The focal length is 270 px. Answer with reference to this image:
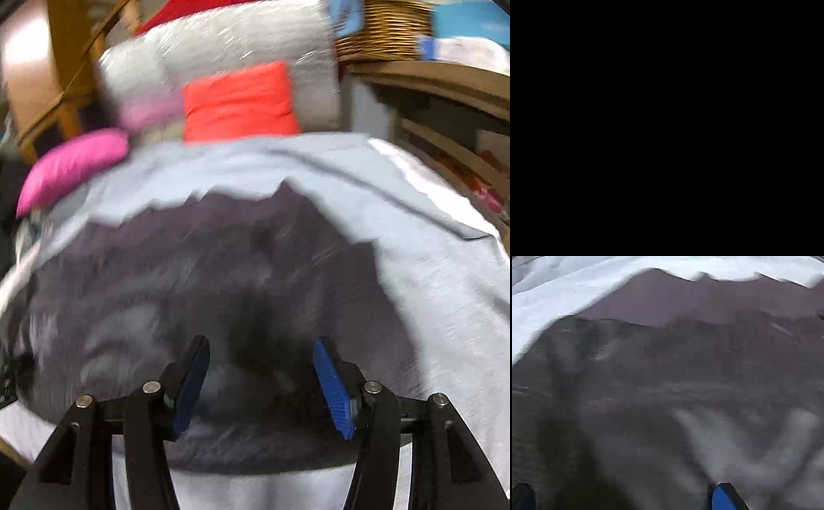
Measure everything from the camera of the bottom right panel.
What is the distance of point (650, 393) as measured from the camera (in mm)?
157

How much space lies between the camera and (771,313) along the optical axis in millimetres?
212

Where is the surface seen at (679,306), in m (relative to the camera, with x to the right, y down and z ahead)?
(0.012, -0.070, 0.241)

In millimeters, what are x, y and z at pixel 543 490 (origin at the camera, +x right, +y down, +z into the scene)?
(-60, 52, 113)

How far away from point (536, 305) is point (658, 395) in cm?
34.4

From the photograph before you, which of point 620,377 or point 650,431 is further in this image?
point 620,377

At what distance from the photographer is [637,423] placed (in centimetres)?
14.3

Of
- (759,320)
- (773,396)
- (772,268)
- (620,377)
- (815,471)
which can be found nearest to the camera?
(815,471)

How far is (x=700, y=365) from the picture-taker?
0.17m

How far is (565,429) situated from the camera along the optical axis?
0.465 feet

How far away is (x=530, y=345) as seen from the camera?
0.714 feet

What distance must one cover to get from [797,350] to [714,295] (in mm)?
107

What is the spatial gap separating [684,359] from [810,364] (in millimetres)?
85

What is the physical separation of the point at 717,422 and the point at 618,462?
0.178 ft

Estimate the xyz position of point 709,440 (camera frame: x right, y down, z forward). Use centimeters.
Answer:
(2.1, 2.8, 13.0)

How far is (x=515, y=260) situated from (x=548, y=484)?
0.53 metres

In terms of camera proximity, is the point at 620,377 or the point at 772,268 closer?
the point at 620,377

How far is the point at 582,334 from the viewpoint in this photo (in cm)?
22.2

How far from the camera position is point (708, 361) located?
17.2 centimetres

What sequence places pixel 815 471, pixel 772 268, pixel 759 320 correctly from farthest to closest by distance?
pixel 772 268
pixel 759 320
pixel 815 471

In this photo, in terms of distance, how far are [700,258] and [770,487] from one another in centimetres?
43.3

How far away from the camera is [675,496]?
0.11 metres
